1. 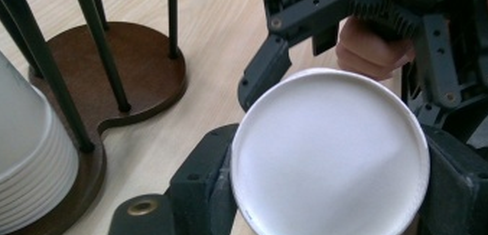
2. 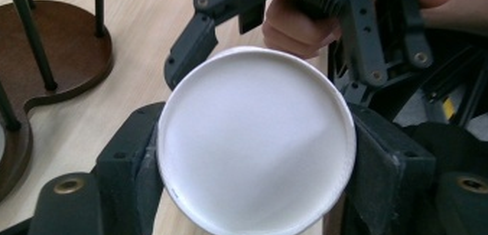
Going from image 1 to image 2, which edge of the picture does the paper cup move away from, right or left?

Right

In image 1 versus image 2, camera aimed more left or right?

Left

